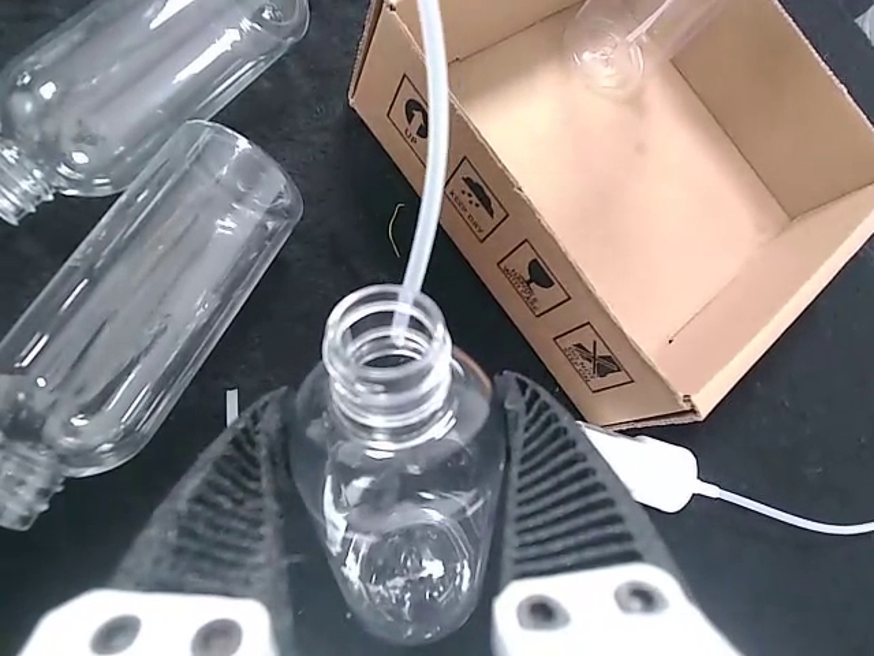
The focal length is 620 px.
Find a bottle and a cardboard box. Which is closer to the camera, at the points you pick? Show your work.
Bottle: at (396, 424), depth ≈ 10.7 cm
Cardboard box: at (653, 233), depth ≈ 25.4 cm
Comparison: 10.7 < 25.4
Answer: bottle
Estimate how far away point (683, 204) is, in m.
0.264
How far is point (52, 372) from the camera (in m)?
0.152
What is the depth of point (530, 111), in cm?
25.2
